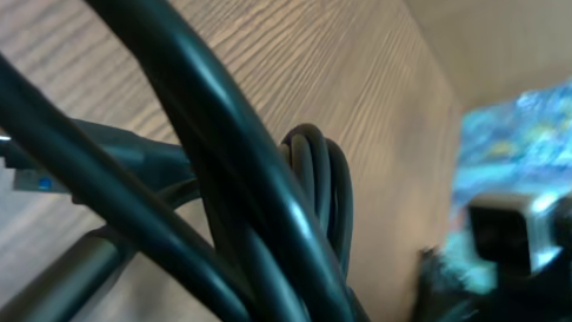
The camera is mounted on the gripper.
How far away from the viewer does the point at x=51, y=219 sit?
Options: 8.6 inches | 14.5 inches
8.6 inches
the depth at the point at x=550, y=268?
Options: 11.3 inches | 7.7 inches
7.7 inches
Find the distance between the point at x=323, y=248 and the camera.
Options: 1.7 inches | 2.5 inches
2.5 inches
Tell me the distance from the camera to the point at x=48, y=235.
Options: 2.6 inches | 8.5 inches | 4.7 inches | 1.4 inches
8.5 inches
